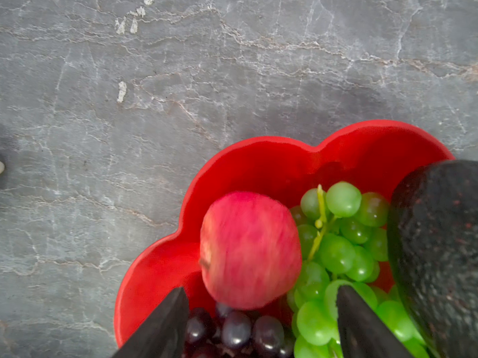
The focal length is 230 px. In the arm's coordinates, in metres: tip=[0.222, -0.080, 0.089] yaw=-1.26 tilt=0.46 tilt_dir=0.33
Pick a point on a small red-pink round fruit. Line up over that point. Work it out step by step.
Small red-pink round fruit: at (251, 255)
Spot straight below the gripper: (253, 296)
Gap right in the image: about -0.001 m
Gap up in the image: about 0.017 m
Image right, in the arm's axes = (cos(yaw), sin(yaw)) = (cos(-1.26), sin(-1.26)) = (0.306, -0.952)
Image up, in the arm's axes = (-sin(yaw), cos(yaw)) = (0.952, 0.306)
Move = gap right * image right + gap up * image up = -0.001 * (0.306, -0.952) + 0.017 * (0.952, 0.306) = (0.016, 0.006) m
Goal = tip + move = (0.222, -0.080) + (0.016, 0.006) = (0.238, -0.074) m
Length of the move = sqrt(0.016^2 + 0.006^2) = 0.017 m
Already lined up (within 0.02 m)? 0.017 < 0.02, so yes
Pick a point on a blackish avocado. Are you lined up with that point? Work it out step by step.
Blackish avocado: at (472, 260)
Spot straight below the gripper: (253, 296)
Gap right in the image: about 0.083 m
Gap up in the image: about 0.020 m
Image right, in the arm's axes = (cos(yaw), sin(yaw)) = (cos(-1.26), sin(-1.26)) = (0.306, -0.952)
Image up, in the arm's axes = (-sin(yaw), cos(yaw)) = (0.952, 0.306)
Move = gap right * image right + gap up * image up = 0.083 * (0.306, -0.952) + 0.020 * (0.952, 0.306) = (0.044, -0.073) m
Goal = tip + move = (0.222, -0.080) + (0.044, -0.073) = (0.266, -0.153) m
Length of the move = sqrt(0.044^2 + (-0.073)^2) = 0.085 m
Lined up (within 0.02 m)? 0.085 >= 0.02, so no
